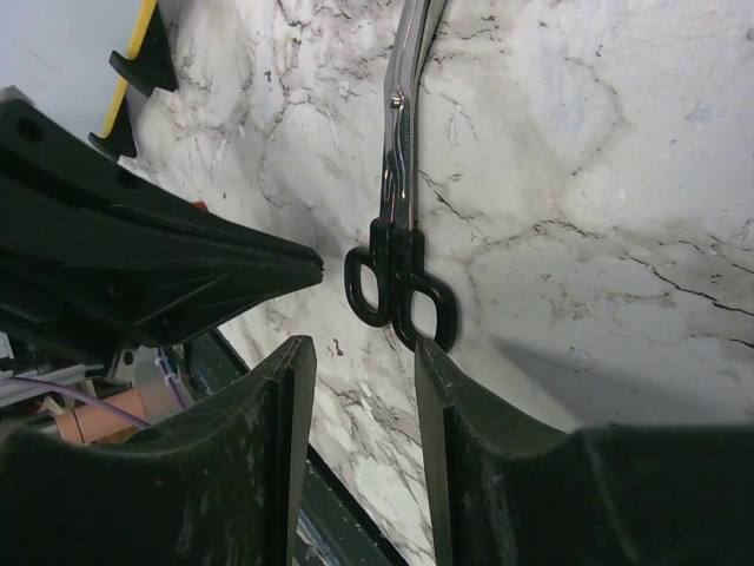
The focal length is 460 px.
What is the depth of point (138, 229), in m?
0.166
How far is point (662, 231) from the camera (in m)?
0.105
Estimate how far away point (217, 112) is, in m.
0.278
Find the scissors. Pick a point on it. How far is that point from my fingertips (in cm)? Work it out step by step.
Where the fingertips would meet: pixel (362, 347), depth ≈ 14.9 cm
Scissors: pixel (394, 256), depth ≈ 17.4 cm
Forward = object depth − fingertip depth = 17.4 − 14.9 = 2.5 cm
Right of the fingertips ≈ 1.1 cm
Down from the fingertips ≈ -3.1 cm
Distance = √(forward² + right² + down²) = √(2.5² + 1.1² + (-3.1)²) = 4.1 cm
